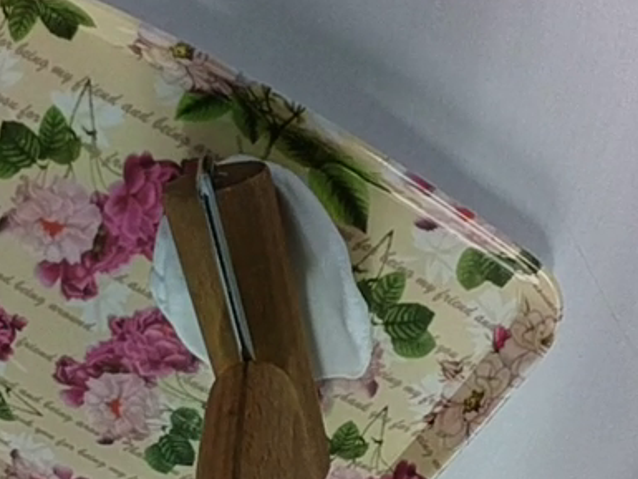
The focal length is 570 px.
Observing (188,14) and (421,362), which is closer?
(188,14)

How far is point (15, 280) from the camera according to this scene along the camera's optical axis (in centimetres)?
18.3

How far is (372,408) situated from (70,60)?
0.520 ft

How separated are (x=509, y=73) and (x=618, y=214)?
0.211 ft

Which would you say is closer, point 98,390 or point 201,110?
point 201,110

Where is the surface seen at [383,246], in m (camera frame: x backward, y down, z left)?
(-0.183, 0.002, -0.021)

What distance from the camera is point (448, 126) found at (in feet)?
0.572

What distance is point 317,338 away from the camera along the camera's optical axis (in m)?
0.167

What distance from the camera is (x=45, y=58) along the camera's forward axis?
0.523 ft

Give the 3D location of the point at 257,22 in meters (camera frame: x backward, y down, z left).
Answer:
(-0.162, -0.065, 0.017)

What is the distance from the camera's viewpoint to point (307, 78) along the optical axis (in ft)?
0.554

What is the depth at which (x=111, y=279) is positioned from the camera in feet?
0.603

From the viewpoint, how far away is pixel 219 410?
11.9 centimetres

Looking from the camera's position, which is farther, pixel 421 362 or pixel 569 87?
pixel 421 362

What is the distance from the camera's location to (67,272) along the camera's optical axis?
0.598 feet

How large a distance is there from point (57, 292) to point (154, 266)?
44 mm

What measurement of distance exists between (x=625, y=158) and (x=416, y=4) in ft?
0.288

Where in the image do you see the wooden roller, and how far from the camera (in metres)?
(256,443), 0.106 metres
